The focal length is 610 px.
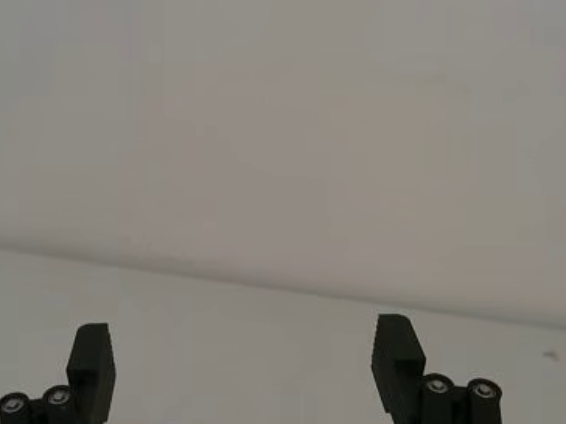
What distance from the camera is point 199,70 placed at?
0.389 meters

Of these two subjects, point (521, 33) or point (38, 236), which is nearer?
point (521, 33)

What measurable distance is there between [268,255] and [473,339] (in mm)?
148

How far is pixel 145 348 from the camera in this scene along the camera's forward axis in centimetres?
36.2

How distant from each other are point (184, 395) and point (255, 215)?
14.5 centimetres

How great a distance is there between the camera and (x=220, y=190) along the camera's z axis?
425 mm

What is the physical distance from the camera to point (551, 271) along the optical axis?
412 millimetres

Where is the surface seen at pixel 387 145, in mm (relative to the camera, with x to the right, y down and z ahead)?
(64, -41, 393)

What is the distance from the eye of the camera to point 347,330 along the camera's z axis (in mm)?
399

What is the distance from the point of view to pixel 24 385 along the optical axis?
323 millimetres

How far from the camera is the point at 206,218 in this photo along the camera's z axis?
437 mm

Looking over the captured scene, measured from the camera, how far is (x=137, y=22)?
38.2cm

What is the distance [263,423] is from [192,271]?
0.163 metres

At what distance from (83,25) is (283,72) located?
0.430 ft

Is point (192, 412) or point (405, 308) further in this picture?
point (405, 308)

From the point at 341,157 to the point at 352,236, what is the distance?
0.057 meters

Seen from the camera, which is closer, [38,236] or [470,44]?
[470,44]

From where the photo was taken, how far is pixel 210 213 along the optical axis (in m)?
0.434

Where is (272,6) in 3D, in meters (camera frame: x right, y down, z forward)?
(-0.007, -0.117, 0.365)

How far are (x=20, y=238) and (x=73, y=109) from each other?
12.2 centimetres

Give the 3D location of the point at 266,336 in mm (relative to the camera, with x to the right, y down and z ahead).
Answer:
(-11, 79, 385)
